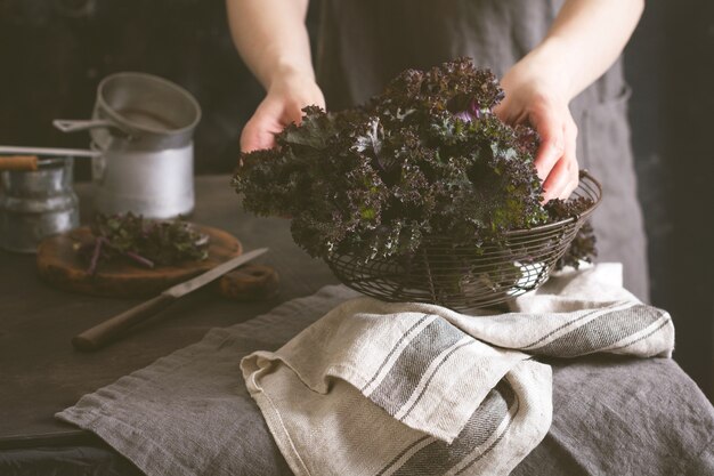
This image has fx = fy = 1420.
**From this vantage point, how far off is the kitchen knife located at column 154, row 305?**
1.51 m

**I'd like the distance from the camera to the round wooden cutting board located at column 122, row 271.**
1.63 m

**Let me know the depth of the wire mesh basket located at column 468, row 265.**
1.36 m

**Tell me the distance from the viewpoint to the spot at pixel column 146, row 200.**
1.90 m

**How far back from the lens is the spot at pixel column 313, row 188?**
1.33 m

